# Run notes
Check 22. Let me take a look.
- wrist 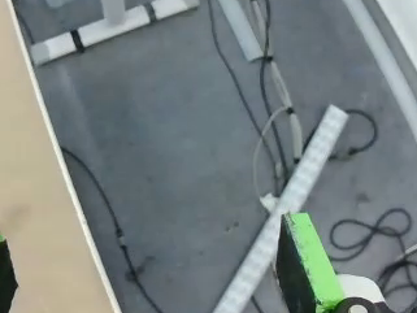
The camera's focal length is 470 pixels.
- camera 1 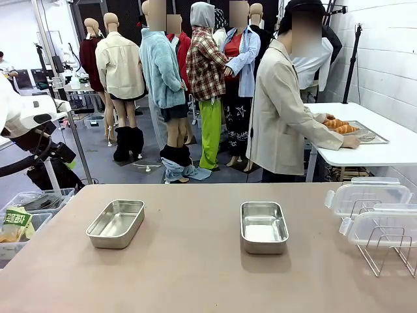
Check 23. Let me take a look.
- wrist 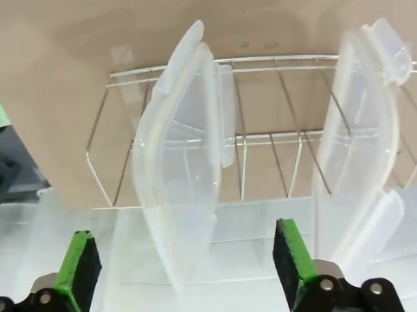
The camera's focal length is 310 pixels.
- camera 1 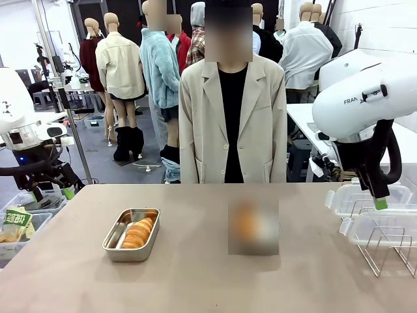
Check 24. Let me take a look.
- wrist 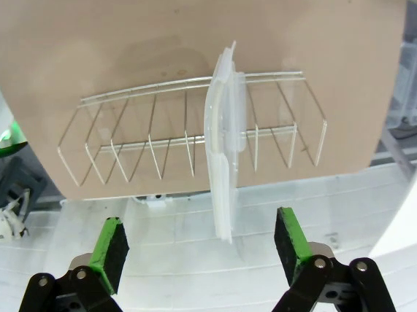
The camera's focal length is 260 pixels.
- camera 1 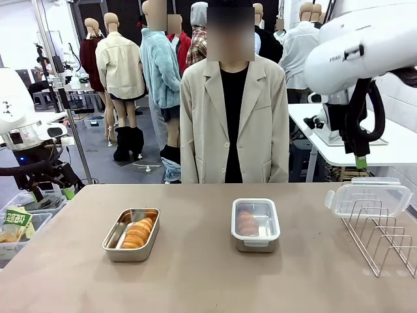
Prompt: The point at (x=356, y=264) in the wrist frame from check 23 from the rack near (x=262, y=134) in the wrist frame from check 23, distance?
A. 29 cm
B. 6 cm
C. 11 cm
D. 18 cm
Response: D

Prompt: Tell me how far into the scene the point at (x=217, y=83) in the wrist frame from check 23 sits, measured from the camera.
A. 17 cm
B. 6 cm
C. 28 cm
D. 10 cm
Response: C

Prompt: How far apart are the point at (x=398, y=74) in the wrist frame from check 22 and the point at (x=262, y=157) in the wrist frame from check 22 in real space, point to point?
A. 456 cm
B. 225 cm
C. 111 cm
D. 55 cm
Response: D

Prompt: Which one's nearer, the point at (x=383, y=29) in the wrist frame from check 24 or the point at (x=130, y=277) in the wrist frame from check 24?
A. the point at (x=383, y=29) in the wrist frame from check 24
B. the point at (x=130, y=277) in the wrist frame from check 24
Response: A

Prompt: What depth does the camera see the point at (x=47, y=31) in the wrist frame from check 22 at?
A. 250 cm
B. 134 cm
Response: B

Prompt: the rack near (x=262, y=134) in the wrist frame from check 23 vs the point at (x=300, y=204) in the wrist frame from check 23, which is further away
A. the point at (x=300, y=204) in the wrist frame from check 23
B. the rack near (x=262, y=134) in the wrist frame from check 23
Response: A

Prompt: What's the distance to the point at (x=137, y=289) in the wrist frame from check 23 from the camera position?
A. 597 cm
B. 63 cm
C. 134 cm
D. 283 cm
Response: C

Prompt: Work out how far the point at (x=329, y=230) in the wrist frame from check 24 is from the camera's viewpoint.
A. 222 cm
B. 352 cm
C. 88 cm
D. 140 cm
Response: D

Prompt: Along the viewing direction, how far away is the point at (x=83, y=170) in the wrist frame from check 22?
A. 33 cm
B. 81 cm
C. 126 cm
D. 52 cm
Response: C

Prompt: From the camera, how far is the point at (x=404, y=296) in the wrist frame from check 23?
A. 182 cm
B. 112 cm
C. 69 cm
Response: B

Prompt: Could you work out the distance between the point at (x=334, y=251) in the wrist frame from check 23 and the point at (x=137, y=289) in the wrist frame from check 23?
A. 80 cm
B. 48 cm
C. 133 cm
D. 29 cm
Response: C

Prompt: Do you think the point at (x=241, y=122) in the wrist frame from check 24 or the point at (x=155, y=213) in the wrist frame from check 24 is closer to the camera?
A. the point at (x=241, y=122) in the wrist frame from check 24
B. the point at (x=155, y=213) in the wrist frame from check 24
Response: A

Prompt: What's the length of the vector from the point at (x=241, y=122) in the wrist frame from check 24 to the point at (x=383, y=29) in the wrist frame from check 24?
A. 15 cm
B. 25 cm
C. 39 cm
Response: B

